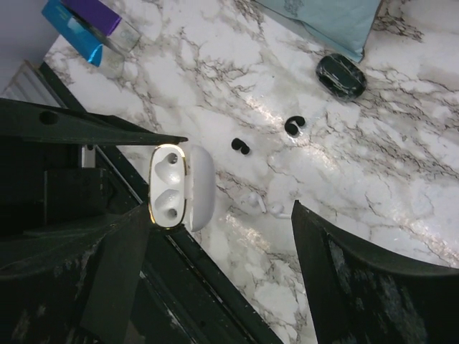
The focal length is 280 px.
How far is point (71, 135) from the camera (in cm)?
16.3
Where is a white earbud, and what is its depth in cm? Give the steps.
Position in the image: (276, 208)
Opposite edges: (271, 204), (285, 218)
Size in pixels = sqrt((285 - 271)^2 + (218 - 204)^2) = 20 px
Actual size: about 2.5 cm
Distance = focal length * actual size / size in pixels = 280 * 2.5 / 20 = 35.0 cm
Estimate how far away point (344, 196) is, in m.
0.34
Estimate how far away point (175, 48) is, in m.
0.46
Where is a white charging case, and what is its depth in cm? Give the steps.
Position in the image: (182, 170)
Opposite edges: (149, 187), (215, 187)
Size in pixels = 215 - 149 = 66 px
Actual size: about 4.4 cm
Distance = focal length * actual size / size in pixels = 280 * 4.4 / 66 = 18.7 cm
